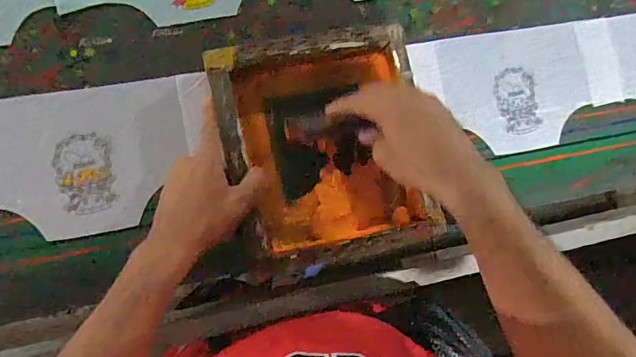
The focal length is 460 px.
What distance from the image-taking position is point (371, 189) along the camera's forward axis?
21.15 inches

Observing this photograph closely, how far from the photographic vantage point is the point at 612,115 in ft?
1.99

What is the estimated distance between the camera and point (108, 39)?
512mm

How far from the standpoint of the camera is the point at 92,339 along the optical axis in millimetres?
380

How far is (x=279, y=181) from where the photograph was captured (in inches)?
20.60

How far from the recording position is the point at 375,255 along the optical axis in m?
0.51

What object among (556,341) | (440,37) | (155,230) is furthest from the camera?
(440,37)

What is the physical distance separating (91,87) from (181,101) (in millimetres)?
97

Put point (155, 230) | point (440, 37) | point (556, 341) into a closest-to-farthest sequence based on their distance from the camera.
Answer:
point (556, 341) → point (155, 230) → point (440, 37)

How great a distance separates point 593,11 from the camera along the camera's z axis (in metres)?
0.61

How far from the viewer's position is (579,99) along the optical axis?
1.961 ft

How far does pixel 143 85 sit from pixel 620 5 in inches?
24.29

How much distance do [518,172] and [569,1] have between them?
0.788 ft

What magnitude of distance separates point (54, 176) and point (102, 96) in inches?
3.85

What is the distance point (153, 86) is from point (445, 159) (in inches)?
12.85

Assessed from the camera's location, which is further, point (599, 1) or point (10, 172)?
point (599, 1)

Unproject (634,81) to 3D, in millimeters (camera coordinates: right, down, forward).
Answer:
(421, -129, 611)

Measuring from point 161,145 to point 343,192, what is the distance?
21.1 centimetres

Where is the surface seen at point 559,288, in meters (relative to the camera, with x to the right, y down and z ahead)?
(0.186, 0.085, 0.355)

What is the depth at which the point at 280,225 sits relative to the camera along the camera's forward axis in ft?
1.72

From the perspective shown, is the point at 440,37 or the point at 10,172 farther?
the point at 440,37

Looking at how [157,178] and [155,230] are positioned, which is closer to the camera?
[155,230]

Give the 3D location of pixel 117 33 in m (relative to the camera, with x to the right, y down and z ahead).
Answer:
(-0.224, -0.161, 0.513)
